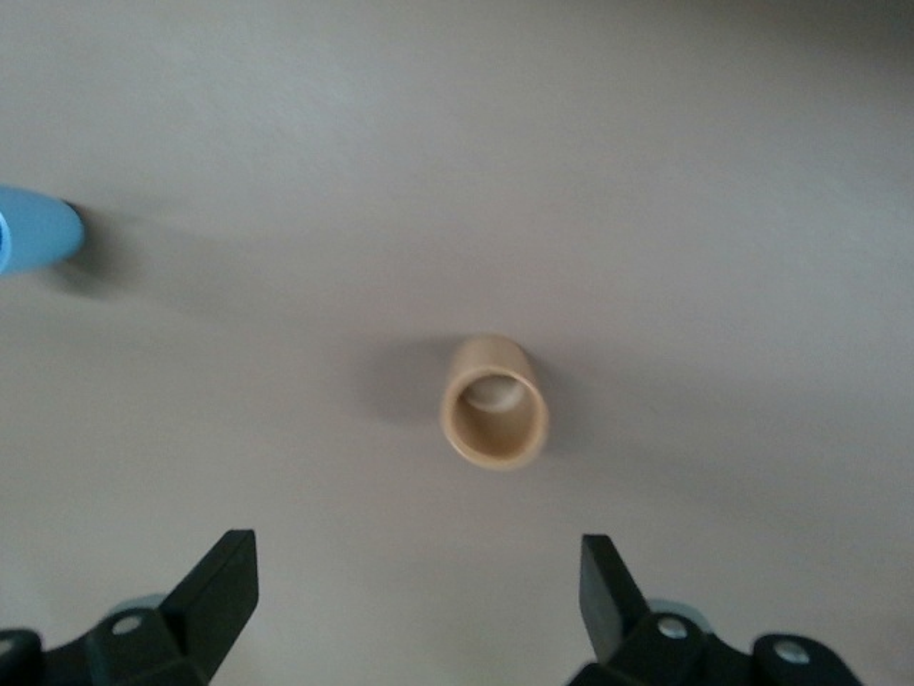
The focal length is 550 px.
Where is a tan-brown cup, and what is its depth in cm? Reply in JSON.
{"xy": [494, 402], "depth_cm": 53.9}
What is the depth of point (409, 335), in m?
0.54
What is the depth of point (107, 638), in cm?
9.9
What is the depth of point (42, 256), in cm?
46.4
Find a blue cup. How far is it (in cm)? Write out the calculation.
Position in the image: (37, 235)
Edges: (42, 195), (42, 266)
Apparent span = 266 - 195 = 71 px
Physical span: about 6.3 cm
Distance from the camera = focal length * physical span / apparent span = 550 * 6.3 / 71 = 48.8 cm
